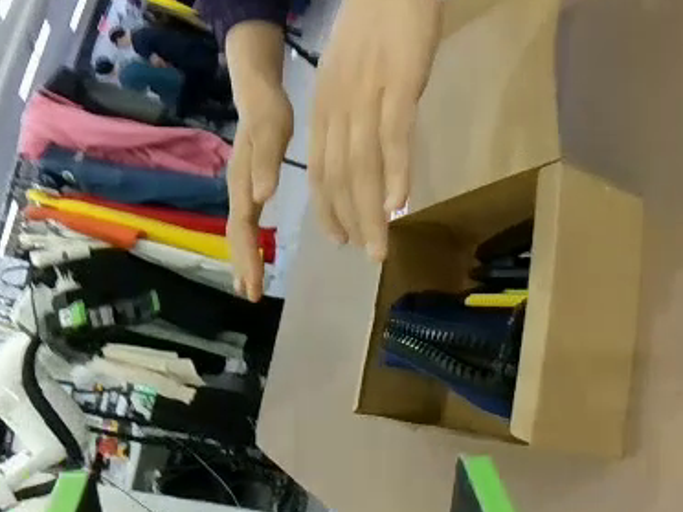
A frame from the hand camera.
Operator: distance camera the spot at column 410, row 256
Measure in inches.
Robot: Roughly 24.4 in.
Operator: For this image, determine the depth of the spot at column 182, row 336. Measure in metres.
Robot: Roughly 2.027 m.
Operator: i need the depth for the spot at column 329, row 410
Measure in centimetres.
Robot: Roughly 83.5 cm.
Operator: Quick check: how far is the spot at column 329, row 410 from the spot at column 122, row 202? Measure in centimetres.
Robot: Roughly 132.5 cm.
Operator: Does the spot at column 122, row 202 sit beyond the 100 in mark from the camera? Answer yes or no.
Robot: No.
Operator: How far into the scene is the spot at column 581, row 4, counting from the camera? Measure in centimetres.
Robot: Roughly 55.8 cm.
